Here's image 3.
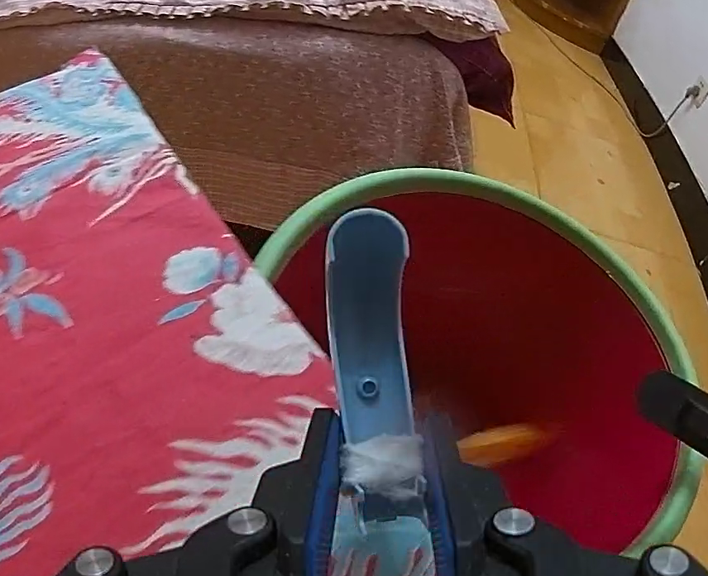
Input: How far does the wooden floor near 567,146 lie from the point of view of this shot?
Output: Approximately 137.2cm
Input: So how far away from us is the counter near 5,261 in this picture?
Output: Approximately 18.6cm
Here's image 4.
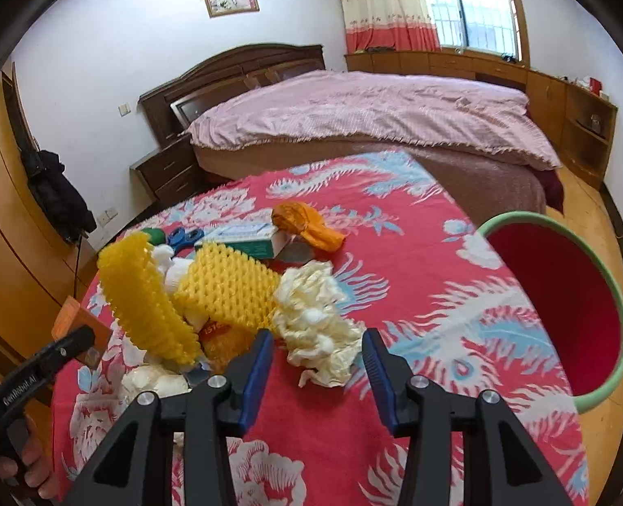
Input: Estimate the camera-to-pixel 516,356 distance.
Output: Approximately 11.5cm
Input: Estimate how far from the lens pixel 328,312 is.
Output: Approximately 13.9cm
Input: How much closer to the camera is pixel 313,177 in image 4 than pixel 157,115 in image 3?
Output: 26.9cm
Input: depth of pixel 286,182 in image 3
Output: Approximately 67.4cm
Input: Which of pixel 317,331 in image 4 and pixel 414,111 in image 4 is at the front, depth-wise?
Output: Pixel 317,331 in image 4
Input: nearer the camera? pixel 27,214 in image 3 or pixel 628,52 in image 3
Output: Pixel 27,214 in image 3
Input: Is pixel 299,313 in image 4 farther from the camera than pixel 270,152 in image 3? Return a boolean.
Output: False
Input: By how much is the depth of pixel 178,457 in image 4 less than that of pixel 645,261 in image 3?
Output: 100.2cm
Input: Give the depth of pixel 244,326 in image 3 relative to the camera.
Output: Approximately 18.8cm
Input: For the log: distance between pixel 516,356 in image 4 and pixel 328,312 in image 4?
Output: Approximately 13.5cm
